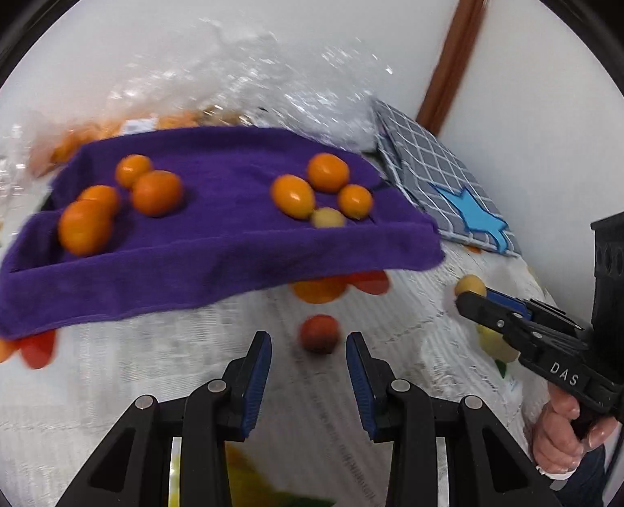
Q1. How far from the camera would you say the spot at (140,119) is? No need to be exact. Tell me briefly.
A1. About 25 cm.

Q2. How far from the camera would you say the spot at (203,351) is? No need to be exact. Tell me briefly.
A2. About 12 cm.

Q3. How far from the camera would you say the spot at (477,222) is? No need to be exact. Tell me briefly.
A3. About 30 cm.

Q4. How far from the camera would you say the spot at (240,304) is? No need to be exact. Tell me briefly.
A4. About 14 cm.

